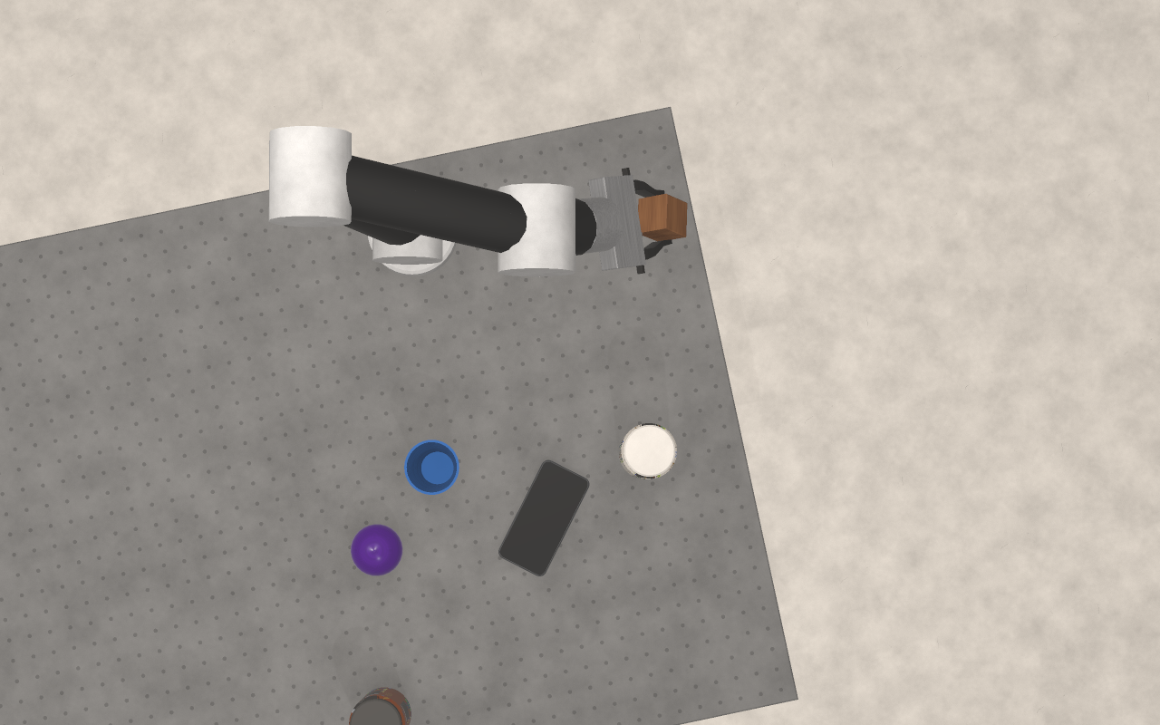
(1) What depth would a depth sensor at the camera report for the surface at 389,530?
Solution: 2.47 m
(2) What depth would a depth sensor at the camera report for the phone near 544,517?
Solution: 2.51 m
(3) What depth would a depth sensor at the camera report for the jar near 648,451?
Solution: 2.37 m
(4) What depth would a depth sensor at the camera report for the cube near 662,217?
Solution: 2.38 m
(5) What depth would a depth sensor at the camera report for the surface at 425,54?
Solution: 3.29 m
